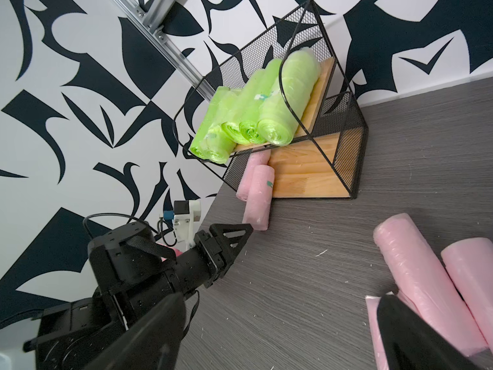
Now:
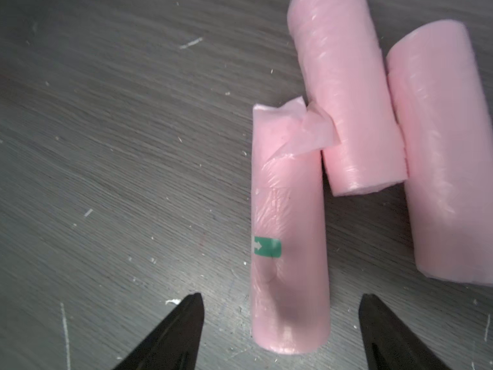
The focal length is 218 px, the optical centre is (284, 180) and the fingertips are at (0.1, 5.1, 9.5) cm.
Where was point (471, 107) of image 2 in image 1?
out of view
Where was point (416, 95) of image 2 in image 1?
[469, 281]
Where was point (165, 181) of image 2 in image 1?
[315, 345]
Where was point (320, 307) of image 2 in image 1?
out of view
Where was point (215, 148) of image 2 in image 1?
[345, 320]
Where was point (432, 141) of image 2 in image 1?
[492, 316]
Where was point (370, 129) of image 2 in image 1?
[443, 308]
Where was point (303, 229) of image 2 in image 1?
out of view
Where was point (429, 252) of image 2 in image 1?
out of view
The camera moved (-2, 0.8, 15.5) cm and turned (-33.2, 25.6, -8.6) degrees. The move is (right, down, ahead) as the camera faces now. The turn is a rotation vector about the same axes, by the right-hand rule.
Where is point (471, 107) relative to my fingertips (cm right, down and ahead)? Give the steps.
In image 1: out of view, so can't triangulate
Depth ≈ 11.8 cm
Right of the camera ≈ 10.2 cm
Down from the camera ≈ -3.7 cm
From the fingertips = (right, down, depth) − fingertips = (10.2, -3.7, 11.8) − (0.1, 5.1, 9.5) = (10.1, -8.8, 2.3) cm
If I closed now, would that point be between the fingertips? no
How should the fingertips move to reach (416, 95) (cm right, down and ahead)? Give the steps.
In image 1: (469, 281)
Lens distortion: small
Without the rotation = (469, 281) rotated by (33.2, -25.6, 8.6) degrees = (328, 154)
Shift in x = 328 − 416 = -88 px
Pixels from centre = 328 − 284 = 44 px
Depth = (focal length × move right − pixels from centre × move ahead) ÷ shift = (218 × (-2) − 44 × 15.5) ÷ (-88) = (-436 − 682) ÷ (-88) = -1118 ÷ (-88) = 12.7 cm
Right of the camera ≈ 7.7 cm
Down from the camera ≈ -4.7 cm
From the fingertips = (right, down, depth) − fingertips = (7.7, -4.7, 12.7) − (0.1, 5.1, 9.5) = (7.6, -9.8, 3.2) cm
If I closed now, would that point be between the fingertips? no
